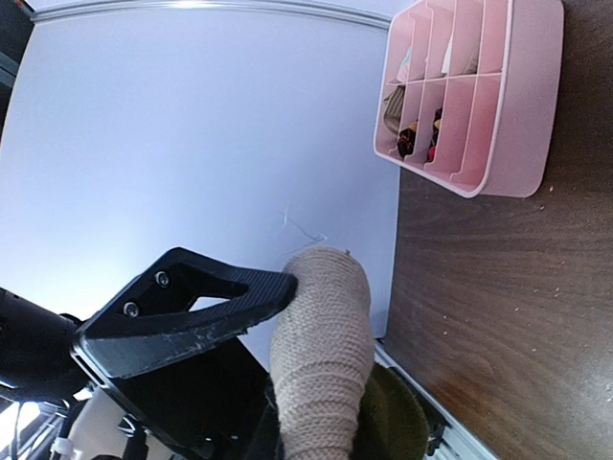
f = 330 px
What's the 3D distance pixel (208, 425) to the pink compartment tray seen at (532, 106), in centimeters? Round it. Looks like 33 cm.
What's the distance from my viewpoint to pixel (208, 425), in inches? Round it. 5 in.
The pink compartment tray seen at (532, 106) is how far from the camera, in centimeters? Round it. Its depth is about 23 cm.
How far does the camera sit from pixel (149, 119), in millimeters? Its depth is about 593 mm.
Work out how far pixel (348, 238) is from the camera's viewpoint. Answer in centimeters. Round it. Roughly 67 cm.
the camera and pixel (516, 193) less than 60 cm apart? yes
